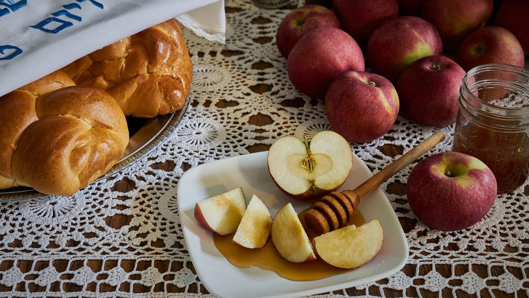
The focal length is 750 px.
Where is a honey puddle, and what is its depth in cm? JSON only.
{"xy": [277, 260], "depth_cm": 61.1}
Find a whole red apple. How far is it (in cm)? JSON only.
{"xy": [451, 190], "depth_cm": 62.0}
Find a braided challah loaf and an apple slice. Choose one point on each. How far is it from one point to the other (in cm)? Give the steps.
Braided challah loaf: at (140, 70), depth ≈ 73.0 cm
Apple slice: at (309, 164), depth ≈ 66.5 cm
Difference across the image ≈ 18.5 cm
Depth difference = 73.0 − 66.5 = 6.5 cm
Total distance = √(difference across the image² + depth difference²) = √(18.5² + 6.5²) = 19.6 cm
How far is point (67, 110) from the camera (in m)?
0.65
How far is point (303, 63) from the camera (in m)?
0.77
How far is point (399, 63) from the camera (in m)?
0.78
